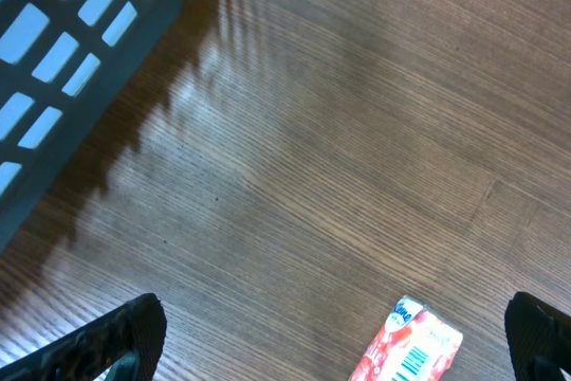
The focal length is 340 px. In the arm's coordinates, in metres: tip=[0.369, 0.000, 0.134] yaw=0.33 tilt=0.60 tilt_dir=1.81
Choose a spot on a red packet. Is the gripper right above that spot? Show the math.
Red packet: at (412, 349)
Where the gripper would land: (322, 268)
Gap right in the picture ≈ 0.050 m
Gap up in the picture ≈ -0.039 m
Picture right, in the arm's axes = (cos(yaw), sin(yaw)) = (cos(0.33), sin(0.33)) = (0.946, 0.324)
Picture up, in the arm's axes = (-sin(yaw), cos(yaw)) = (-0.324, 0.946)
Move = gap right × picture right + gap up × picture up = 0.050 × (0.946, 0.324) + (-0.039) × (-0.324, 0.946) = (0.060, -0.021) m
Target = tip + move = (0.369, 0.000) + (0.060, -0.021) = (0.429, -0.021) m
Length of the move = √(0.060² + (-0.021)²) = 0.064 m
Lined up (within 0.02 m)? 0.064 ≥ 0.02, so no
